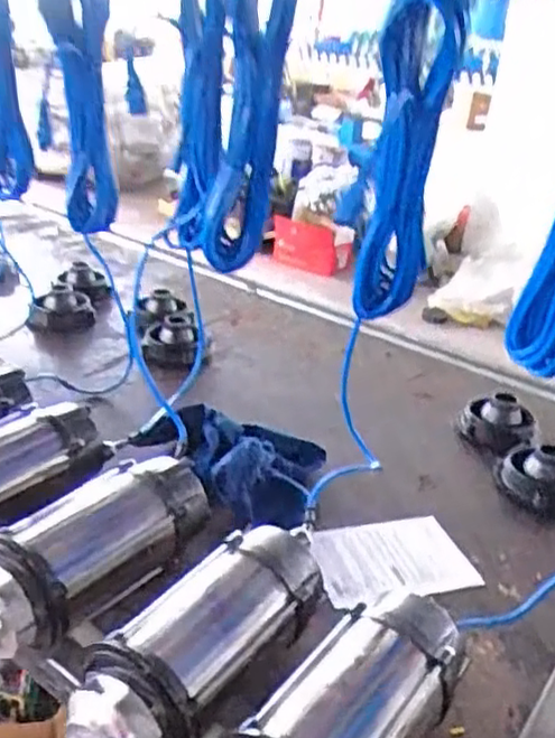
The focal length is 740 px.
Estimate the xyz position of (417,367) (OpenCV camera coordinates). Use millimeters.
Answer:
(287, -2, 1521)

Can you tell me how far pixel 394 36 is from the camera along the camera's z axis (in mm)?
700

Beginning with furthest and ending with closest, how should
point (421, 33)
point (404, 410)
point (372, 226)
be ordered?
point (404, 410) → point (372, 226) → point (421, 33)

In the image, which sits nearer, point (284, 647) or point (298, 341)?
point (284, 647)

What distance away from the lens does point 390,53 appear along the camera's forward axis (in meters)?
0.710

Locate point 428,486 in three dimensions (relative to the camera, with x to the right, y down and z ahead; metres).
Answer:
(0.249, 0.194, 1.222)

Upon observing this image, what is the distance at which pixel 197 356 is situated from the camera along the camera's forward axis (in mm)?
1436

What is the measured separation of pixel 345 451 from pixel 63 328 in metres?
0.674

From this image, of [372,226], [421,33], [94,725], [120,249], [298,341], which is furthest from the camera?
[120,249]

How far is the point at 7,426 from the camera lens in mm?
974

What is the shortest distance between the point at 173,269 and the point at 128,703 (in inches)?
55.27

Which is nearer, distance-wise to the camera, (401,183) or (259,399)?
(401,183)

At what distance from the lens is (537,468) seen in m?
1.147

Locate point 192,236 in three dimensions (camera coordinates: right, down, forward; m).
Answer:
(-0.123, -0.190, 1.054)

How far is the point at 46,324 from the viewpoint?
1.570 metres

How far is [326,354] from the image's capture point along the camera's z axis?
147.4 centimetres

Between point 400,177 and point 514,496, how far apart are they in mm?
600

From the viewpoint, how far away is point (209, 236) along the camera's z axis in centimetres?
104.6

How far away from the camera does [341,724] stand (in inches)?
24.94

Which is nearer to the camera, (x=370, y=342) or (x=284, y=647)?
(x=284, y=647)

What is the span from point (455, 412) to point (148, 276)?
916 mm

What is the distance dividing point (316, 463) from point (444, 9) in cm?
67.1

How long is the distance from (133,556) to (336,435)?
1.850 feet
